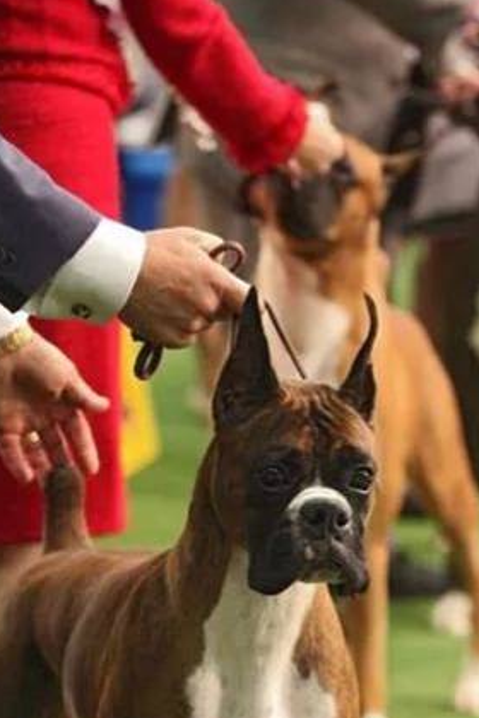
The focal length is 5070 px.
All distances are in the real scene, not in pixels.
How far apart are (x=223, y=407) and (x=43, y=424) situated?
42 cm

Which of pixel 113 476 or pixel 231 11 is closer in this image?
pixel 113 476

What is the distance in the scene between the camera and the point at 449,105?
9.31 metres

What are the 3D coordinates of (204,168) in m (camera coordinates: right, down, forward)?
(-0.06, -0.35, 9.24)

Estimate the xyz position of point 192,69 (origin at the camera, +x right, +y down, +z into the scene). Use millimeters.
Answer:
(-59, -366, 6404)

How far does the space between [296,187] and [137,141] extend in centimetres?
769

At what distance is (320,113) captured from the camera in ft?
23.2

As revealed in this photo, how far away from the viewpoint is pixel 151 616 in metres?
4.98

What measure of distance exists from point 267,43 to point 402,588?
172 cm

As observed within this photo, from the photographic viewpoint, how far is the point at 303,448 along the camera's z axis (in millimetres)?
4582

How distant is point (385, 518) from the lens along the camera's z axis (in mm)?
8097

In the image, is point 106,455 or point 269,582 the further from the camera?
point 106,455

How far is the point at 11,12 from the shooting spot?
6290 mm

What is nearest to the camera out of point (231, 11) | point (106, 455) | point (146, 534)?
point (106, 455)

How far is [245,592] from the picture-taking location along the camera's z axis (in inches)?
190

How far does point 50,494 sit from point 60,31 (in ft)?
2.55

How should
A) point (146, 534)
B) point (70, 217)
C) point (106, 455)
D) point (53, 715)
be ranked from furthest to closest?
point (146, 534), point (106, 455), point (53, 715), point (70, 217)

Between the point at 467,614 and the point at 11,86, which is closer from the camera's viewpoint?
the point at 11,86

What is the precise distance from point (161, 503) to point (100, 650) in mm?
6487

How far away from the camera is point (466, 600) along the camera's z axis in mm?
9951

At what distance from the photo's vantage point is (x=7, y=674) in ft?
18.3

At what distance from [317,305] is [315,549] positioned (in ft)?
11.6

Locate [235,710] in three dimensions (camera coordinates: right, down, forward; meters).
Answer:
(0.00, 0.34, 4.87)
